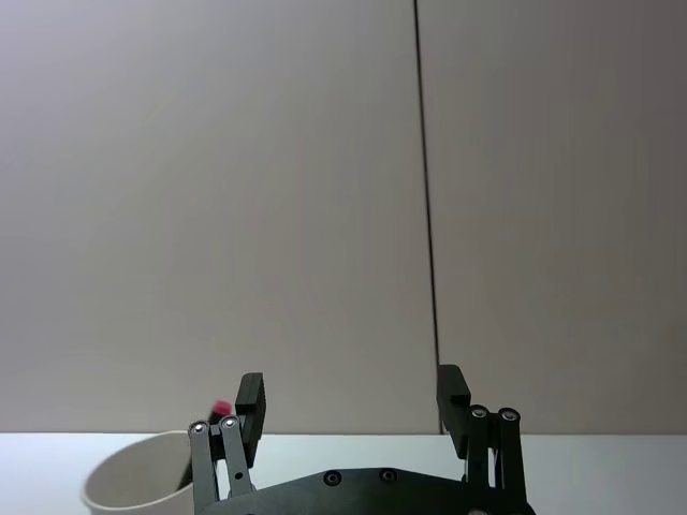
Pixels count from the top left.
Work out how far pixel (118, 179) is from the camera's viewpoint. -> Approx. 50.4 centimeters.
Estimate the distance that separates pixel (118, 179) and pixel (517, 263). -> Approx. 46.9 centimeters.
I'm checking: pixel (257, 195) further than 70 centimeters from the camera? Write 1 for yes and 0 for no. -> 0
Please report the distance between the lens and pixel (406, 426). -> Approx. 50.5 centimeters.
22 centimeters — is pixel (517, 263) closer than that to the camera? Write 1 for yes and 0 for no. -> 0
